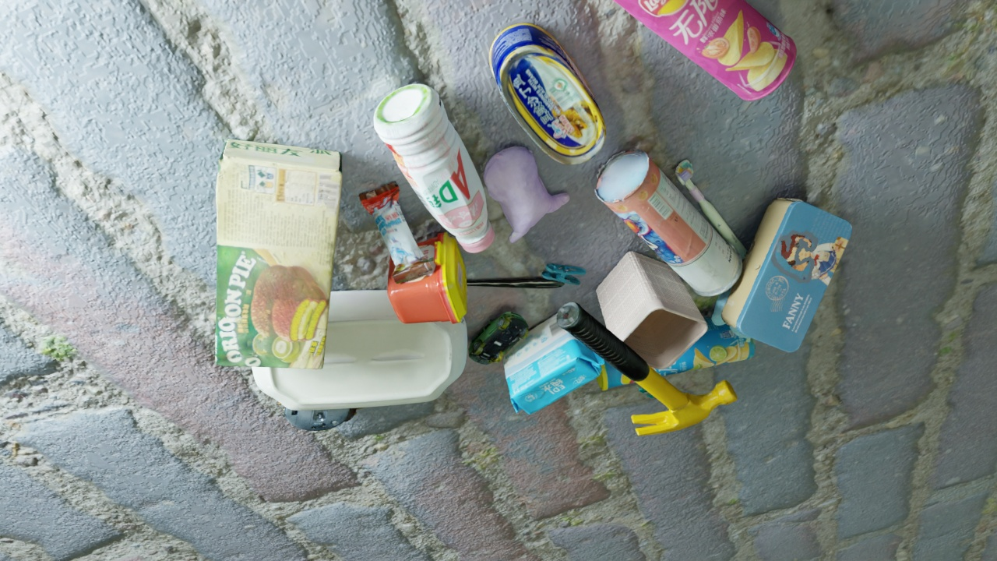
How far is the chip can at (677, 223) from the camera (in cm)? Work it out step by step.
Opposite edges: (608, 160), (733, 285)
True size across the view ≈ 20.3 cm
Size in the image = √((733 - 608)² + (285 - 160)²) = 177 px
Focal length ≈ 710 px
Depth = focal length × true size / size in the image = 710 × 20.3 / 177 = 81.4 cm
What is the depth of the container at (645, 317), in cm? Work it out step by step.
Opposite edges: (609, 273), (692, 346)
True size across the view ≈ 13.6 cm
Size in the image = √((692 - 609)² + (346 - 273)²) = 111 px
Depth = focal length × true size / size in the image = 710 × 13.6 / 111 = 87.0 cm
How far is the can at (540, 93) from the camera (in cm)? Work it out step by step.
Opposite edges: (506, 26), (585, 161)
True size across the view ≈ 15.1 cm
Size in the image = √((585 - 506)² + (161 - 26)²) = 156 px
Depth = focal length × true size / size in the image = 710 × 15.1 / 156 = 68.7 cm
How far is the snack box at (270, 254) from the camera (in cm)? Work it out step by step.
Opposite edges: (280, 144), (270, 367)
True size across the view ≈ 23.2 cm
Size in the image = √((280 - 270)² + (367 - 144)²) = 223 px
Depth = focal length × true size / size in the image = 710 × 23.2 / 223 = 73.9 cm
